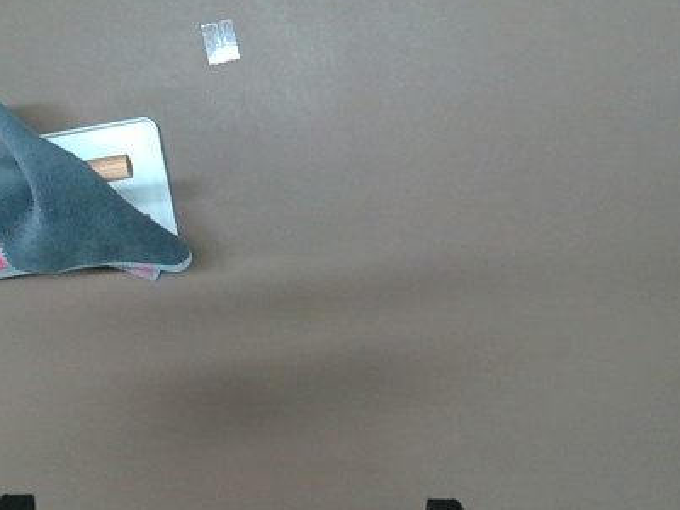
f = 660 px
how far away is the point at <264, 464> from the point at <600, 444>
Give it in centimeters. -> 29.0 centimeters
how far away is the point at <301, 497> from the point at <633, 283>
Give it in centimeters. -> 33.2 centimeters
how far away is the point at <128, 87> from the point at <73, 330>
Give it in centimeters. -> 20.2 centimeters
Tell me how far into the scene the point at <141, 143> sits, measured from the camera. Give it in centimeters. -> 50.3 centimeters
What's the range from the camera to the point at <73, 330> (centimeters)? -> 52.4 centimeters
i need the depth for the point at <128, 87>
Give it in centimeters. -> 50.0 centimeters
